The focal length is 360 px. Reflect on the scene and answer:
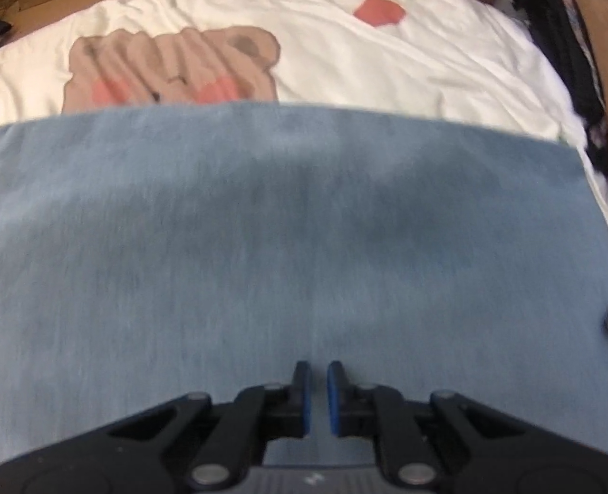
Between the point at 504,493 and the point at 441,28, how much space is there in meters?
0.411

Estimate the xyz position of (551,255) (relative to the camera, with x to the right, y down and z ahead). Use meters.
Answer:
(0.171, 0.001, 0.200)

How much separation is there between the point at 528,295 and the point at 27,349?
28.0cm

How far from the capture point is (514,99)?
0.279m

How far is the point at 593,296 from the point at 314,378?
21.5cm

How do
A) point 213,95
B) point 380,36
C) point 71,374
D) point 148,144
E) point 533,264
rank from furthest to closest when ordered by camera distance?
point 380,36
point 213,95
point 533,264
point 148,144
point 71,374

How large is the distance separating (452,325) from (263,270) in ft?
0.335

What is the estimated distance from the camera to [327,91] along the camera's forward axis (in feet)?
0.828

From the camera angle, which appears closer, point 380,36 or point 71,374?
point 71,374

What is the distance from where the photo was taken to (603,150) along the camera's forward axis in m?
0.242

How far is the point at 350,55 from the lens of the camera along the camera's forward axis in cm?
27.3

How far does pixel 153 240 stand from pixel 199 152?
4.9cm

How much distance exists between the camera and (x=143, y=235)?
0.498 ft

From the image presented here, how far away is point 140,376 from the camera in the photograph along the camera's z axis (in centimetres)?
13.6

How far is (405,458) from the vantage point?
6.0cm

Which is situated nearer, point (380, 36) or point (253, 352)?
point (253, 352)

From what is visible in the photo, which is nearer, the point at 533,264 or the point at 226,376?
the point at 226,376

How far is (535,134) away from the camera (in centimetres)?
26.5

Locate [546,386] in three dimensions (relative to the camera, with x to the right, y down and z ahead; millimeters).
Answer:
(144, 79, 160)

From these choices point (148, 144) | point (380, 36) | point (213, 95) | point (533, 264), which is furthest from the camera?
point (380, 36)

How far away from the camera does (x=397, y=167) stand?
19.2cm

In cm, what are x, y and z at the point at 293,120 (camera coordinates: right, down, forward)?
(-0.6, -7.1, 18.6)

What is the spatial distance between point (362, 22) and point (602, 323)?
339mm
